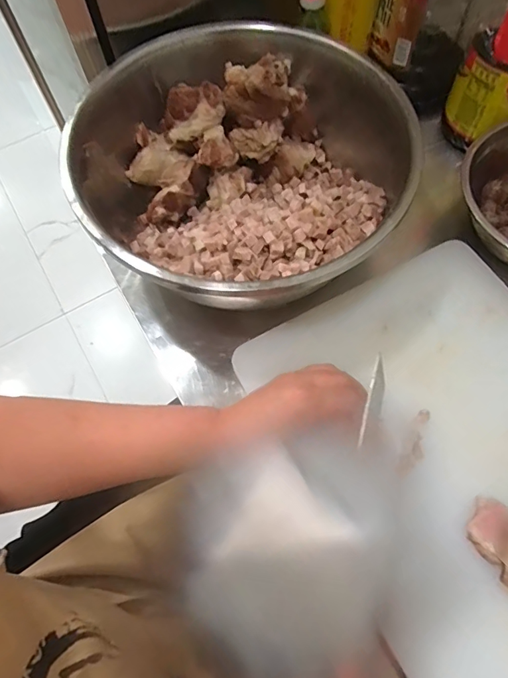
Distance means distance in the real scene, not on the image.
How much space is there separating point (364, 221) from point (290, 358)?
0.156 m

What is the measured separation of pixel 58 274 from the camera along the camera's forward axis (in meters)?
1.626

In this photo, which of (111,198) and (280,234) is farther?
(111,198)

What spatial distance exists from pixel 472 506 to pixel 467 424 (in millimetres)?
75

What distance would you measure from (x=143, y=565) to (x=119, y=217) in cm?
44.1

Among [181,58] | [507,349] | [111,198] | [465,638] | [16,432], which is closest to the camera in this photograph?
[16,432]

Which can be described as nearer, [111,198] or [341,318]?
[341,318]

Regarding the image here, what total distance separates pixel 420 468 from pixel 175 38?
1.709 feet

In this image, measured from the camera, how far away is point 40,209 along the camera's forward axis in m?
2.172

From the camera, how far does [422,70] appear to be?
0.603 meters

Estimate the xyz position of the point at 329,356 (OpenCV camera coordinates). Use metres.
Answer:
(0.079, 0.018, 0.488)

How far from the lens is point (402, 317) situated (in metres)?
0.493

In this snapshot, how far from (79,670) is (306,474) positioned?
0.223 meters

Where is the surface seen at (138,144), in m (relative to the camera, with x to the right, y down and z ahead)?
(-0.139, -0.233, 0.564)

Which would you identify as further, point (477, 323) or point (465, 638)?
point (477, 323)

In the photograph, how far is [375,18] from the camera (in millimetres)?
568

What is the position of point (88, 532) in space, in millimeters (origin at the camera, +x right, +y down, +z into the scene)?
(-176, 205, 498)

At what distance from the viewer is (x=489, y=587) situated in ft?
1.299

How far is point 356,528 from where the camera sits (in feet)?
1.392

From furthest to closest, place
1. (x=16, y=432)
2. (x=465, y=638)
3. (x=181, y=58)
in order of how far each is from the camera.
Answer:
(x=181, y=58)
(x=465, y=638)
(x=16, y=432)

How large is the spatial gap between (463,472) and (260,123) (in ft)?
1.433

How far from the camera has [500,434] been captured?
447mm

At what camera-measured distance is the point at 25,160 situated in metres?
1.944
